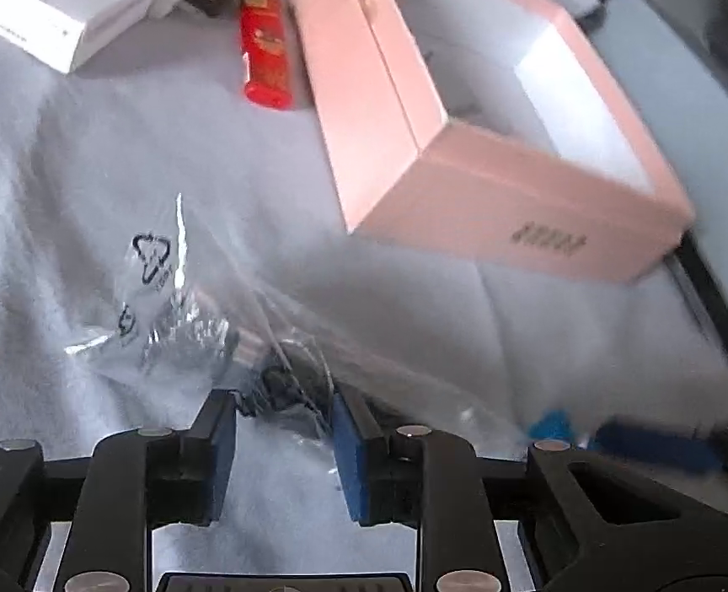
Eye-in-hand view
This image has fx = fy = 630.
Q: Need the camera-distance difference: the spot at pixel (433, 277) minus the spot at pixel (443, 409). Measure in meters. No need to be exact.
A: 0.04 metres
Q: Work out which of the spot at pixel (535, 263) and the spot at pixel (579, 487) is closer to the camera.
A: the spot at pixel (579, 487)
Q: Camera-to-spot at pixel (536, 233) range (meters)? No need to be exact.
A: 0.28 metres
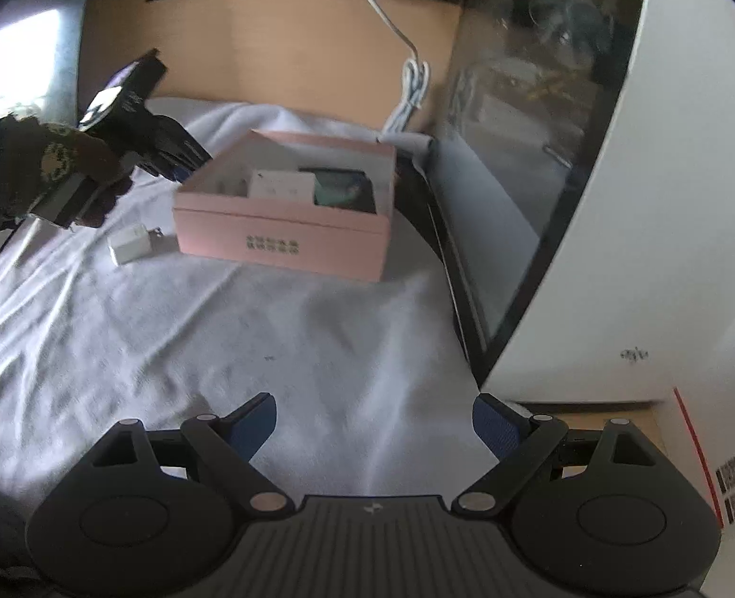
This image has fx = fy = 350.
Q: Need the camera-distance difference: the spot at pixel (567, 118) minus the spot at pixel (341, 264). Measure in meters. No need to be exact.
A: -0.17 metres
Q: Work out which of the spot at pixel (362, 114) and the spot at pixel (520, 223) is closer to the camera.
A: the spot at pixel (520, 223)
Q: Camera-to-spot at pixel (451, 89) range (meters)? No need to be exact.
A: 0.40 metres
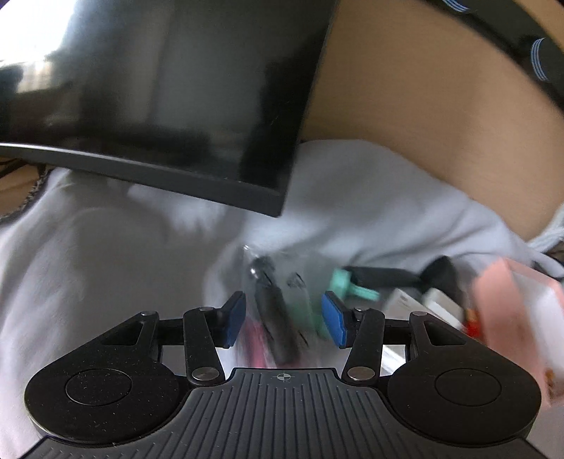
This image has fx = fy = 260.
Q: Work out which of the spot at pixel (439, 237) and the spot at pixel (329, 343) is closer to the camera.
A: the spot at pixel (329, 343)
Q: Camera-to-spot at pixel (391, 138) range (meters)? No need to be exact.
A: 0.28 metres
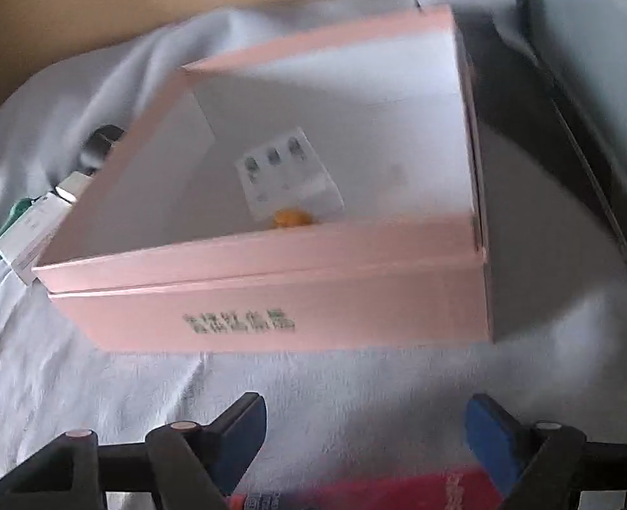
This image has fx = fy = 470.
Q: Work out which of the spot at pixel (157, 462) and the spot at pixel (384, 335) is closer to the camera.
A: the spot at pixel (157, 462)
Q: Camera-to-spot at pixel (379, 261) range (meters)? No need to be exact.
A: 0.16 metres
